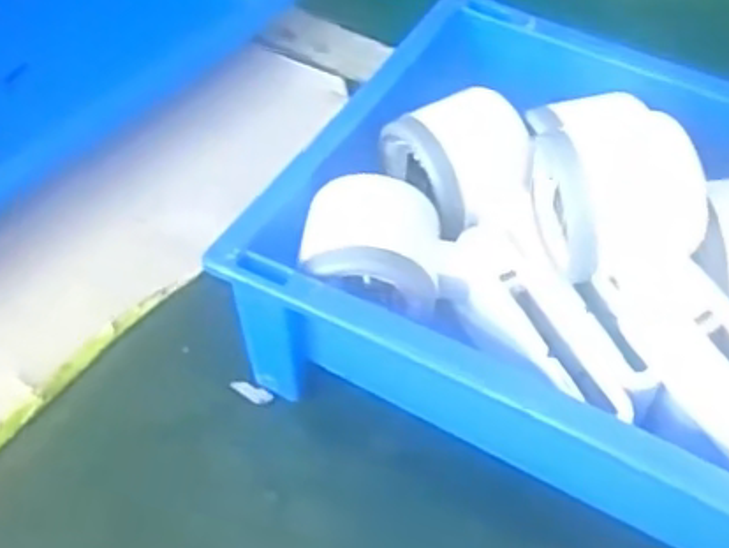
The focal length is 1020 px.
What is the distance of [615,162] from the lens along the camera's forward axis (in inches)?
15.17

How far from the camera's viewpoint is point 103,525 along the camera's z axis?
421mm

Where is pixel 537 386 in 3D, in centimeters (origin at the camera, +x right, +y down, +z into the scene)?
(6.4, 4.2, 37.9)

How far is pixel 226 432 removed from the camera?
44.7 cm

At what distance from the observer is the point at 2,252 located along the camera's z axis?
48.1 centimetres

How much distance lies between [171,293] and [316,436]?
0.103 meters

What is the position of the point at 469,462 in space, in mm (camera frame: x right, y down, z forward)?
(45, 80, 439)

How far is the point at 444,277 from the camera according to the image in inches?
16.62

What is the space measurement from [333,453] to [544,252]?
127 millimetres

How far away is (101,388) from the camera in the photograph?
0.460m

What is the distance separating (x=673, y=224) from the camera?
37.3cm

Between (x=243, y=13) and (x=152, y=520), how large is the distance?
13.29 inches

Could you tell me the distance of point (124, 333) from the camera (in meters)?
0.480

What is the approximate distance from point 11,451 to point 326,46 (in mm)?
300

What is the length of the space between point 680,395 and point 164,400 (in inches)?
8.66

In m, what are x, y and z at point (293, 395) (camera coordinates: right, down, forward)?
(-0.031, 0.053, 0.451)

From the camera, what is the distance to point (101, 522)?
422 mm

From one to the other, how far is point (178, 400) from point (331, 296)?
103mm
